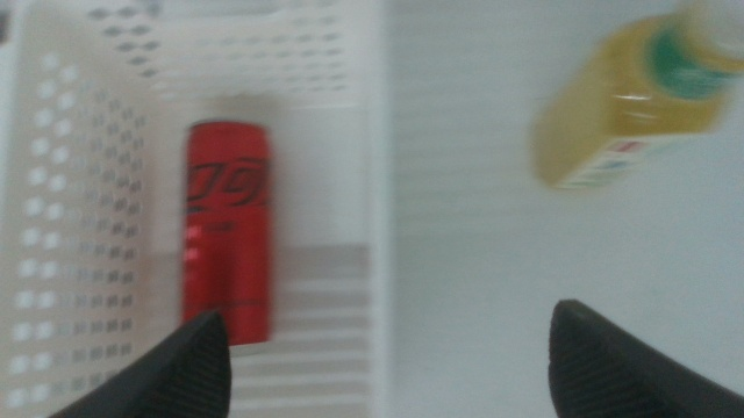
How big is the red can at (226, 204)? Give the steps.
Actual size ~ 11.8 cm
Edge pixels: (226, 122), (226, 322)
Size in the image = 322 - 122 = 200 px
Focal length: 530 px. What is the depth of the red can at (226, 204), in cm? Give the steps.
Depth = focal length * actual size / size in the image = 530 * 11.8 / 200 = 31.3 cm
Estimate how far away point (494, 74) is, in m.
0.39
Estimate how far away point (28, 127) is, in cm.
24.8
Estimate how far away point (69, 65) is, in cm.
27.7
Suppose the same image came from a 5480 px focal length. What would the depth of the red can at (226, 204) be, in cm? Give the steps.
Depth = focal length * actual size / size in the image = 5480 * 11.8 / 200 = 323.3 cm
